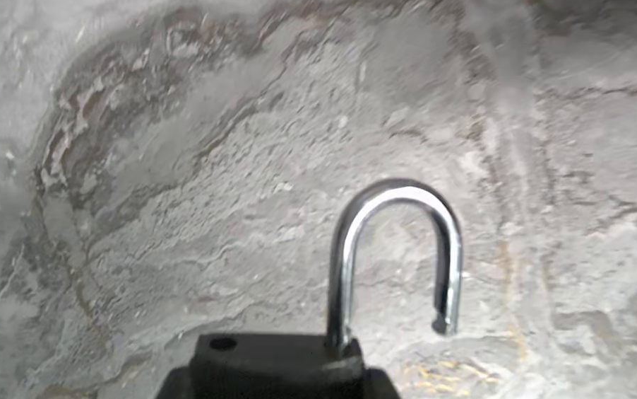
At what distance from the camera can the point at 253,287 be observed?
0.21m

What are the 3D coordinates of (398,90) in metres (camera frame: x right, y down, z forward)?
(0.038, -0.051, 0.228)

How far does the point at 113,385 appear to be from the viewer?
0.19 metres

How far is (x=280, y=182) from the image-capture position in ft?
0.70

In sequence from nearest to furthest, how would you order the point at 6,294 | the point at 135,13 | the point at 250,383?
the point at 250,383, the point at 6,294, the point at 135,13

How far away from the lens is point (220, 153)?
212mm

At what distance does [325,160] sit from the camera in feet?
0.72

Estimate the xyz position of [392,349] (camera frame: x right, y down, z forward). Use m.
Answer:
(0.029, 0.056, 0.209)

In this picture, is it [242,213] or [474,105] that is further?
[474,105]

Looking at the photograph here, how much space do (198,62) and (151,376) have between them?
0.423ft

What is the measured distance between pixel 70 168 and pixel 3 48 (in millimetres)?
66

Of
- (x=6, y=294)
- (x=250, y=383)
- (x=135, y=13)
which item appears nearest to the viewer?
(x=250, y=383)

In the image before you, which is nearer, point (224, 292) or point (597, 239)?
point (224, 292)

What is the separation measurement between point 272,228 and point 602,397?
0.15 m

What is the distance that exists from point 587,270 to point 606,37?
0.11 m

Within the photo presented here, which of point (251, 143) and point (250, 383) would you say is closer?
point (250, 383)

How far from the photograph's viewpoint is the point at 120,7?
0.22m

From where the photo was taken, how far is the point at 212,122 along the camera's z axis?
0.702 ft

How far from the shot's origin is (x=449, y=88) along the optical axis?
232 millimetres

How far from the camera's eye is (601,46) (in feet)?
0.81

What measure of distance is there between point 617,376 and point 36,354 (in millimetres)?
239

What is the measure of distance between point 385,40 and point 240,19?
0.07 meters

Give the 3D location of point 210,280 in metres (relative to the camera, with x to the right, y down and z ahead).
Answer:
(-0.047, 0.030, 0.203)
